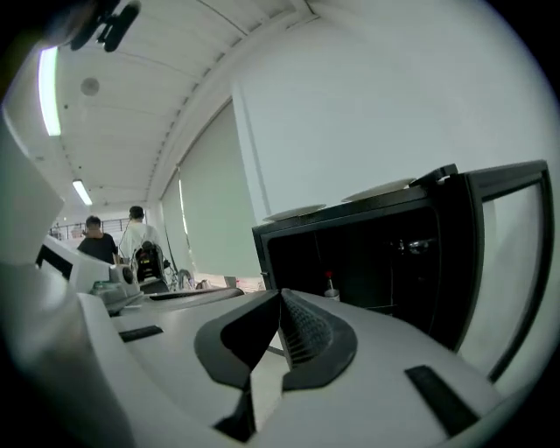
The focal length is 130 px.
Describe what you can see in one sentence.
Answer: Beyond my gripper's jaws is an open-fronted cabinet with flat, pale items on top, while two people are in the background of a room with strip lights on the ceiling.
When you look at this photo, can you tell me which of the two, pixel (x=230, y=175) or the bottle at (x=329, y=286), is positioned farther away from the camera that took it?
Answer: Pixel (x=230, y=175)
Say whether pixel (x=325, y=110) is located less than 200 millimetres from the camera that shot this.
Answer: No
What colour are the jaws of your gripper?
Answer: Black or dark grey
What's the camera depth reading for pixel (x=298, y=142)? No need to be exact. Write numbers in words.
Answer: Six hundred two millimetres
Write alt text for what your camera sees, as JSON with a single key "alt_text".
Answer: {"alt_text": "Fisheye view past a gripper's jaws towards an open cabinet on a pale surface, with two people in the background of a bright room."}
